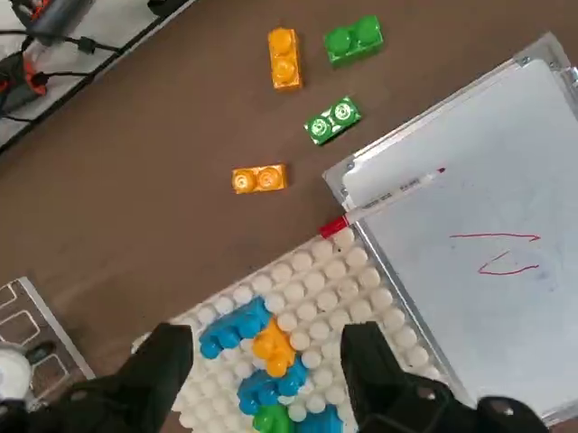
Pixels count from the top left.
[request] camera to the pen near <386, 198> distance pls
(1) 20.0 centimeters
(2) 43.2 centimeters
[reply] (2) 43.2 centimeters
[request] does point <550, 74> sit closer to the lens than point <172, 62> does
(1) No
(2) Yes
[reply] (2) Yes
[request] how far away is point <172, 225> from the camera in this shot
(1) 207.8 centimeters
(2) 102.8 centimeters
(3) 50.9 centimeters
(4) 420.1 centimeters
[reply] (3) 50.9 centimeters
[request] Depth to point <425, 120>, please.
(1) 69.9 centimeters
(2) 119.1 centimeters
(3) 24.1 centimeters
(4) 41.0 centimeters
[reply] (4) 41.0 centimeters
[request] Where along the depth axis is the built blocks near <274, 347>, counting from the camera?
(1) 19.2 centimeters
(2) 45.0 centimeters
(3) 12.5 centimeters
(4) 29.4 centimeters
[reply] (2) 45.0 centimeters
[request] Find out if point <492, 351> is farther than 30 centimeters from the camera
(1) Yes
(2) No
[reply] (1) Yes
